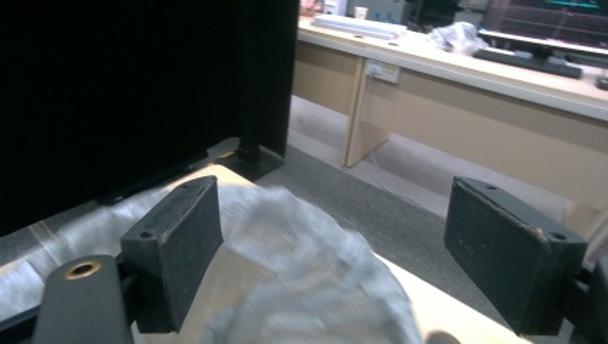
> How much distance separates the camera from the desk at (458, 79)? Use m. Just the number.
1.32
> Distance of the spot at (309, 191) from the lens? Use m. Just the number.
1.67
